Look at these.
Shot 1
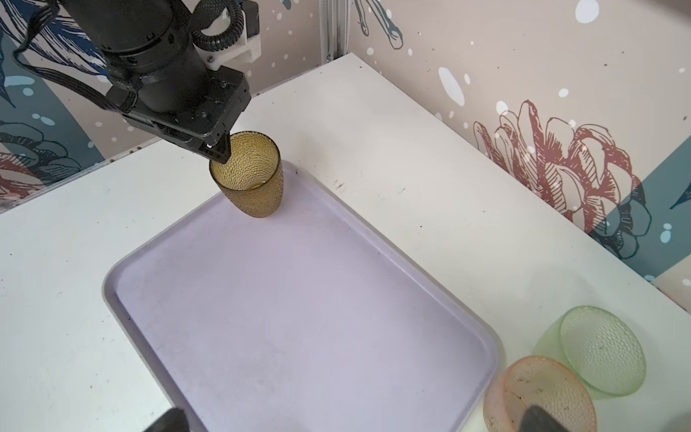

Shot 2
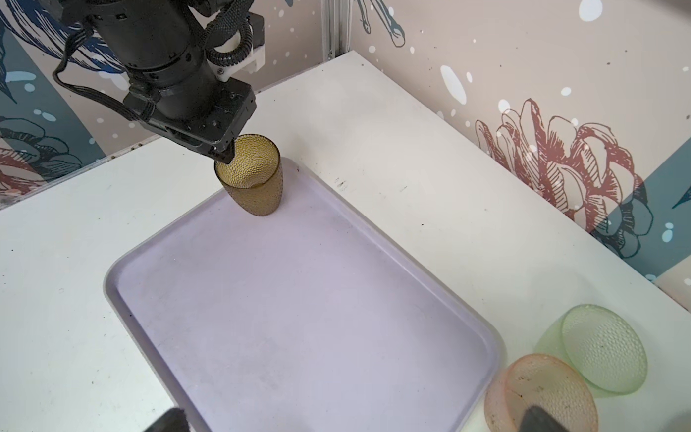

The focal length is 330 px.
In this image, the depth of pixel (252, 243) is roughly 16.4 inches.
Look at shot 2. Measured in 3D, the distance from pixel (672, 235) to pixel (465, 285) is 9.7 inches.
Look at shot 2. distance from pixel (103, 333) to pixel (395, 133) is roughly 17.7 inches
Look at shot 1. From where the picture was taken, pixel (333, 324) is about 14.4 inches away.
